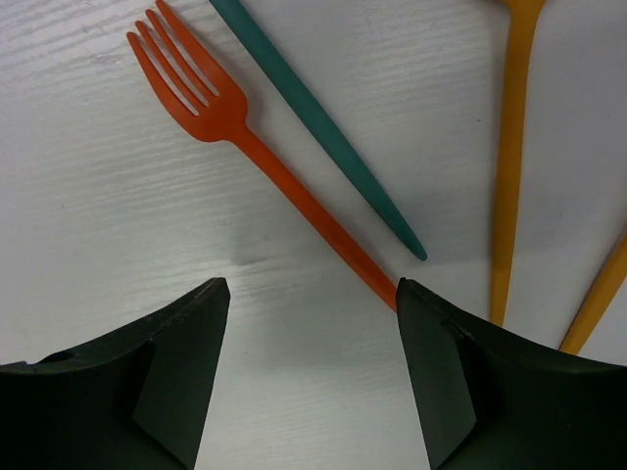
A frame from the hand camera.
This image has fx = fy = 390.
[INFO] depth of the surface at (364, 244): 15.6 cm.
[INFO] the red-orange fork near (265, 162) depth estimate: 13.9 cm.
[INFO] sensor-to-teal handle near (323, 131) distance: 13.5 cm.
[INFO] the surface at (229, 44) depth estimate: 12.8 cm.
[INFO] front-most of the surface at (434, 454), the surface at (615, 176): The surface at (434, 454).
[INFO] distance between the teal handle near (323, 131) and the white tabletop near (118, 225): 9.0 cm.
